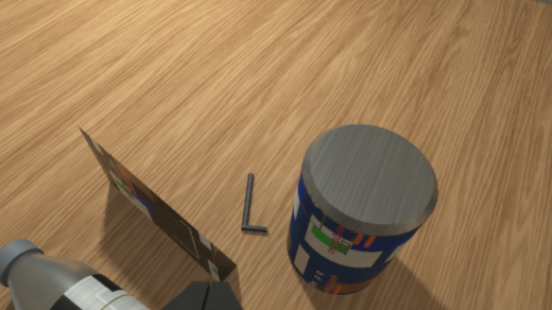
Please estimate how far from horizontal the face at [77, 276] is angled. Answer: roughly 37°
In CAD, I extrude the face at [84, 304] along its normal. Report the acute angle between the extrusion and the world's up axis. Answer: roughly 14°
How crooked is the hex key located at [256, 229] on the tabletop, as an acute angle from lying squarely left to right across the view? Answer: roughly 86°
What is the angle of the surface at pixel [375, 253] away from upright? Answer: roughly 0°
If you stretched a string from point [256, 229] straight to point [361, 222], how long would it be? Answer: roughly 12.5 cm
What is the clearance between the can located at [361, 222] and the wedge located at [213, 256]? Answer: roughly 4.0 cm
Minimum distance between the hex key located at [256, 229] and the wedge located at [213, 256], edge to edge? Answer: roughly 2.3 cm
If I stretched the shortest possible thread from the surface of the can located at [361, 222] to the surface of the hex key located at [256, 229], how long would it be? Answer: roughly 1.7 cm
